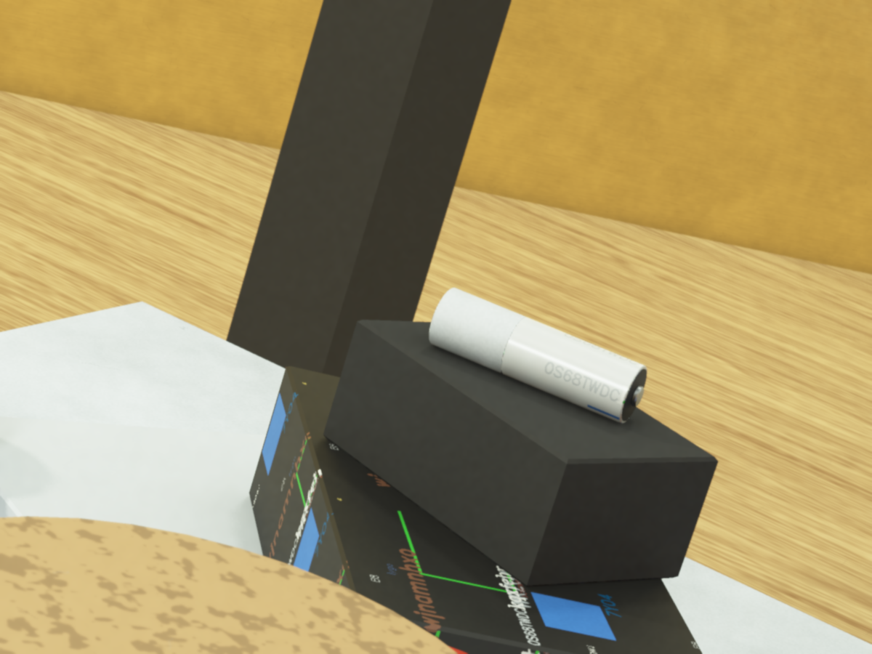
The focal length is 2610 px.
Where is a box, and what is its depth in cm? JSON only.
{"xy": [518, 463], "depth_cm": 57.4}
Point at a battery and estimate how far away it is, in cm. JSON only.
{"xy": [538, 354], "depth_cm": 59.7}
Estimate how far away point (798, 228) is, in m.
4.075
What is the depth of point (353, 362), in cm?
61.7
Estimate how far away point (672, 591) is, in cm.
77.4
